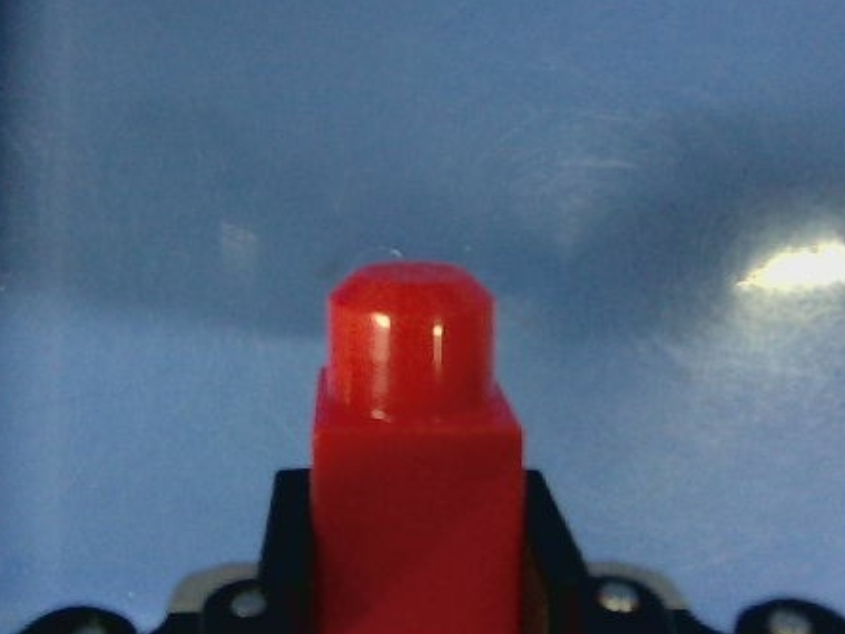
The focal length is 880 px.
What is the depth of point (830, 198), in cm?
23.8
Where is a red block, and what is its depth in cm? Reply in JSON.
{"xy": [417, 482], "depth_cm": 13.7}
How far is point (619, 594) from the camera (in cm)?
11.3
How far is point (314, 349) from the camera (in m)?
0.24
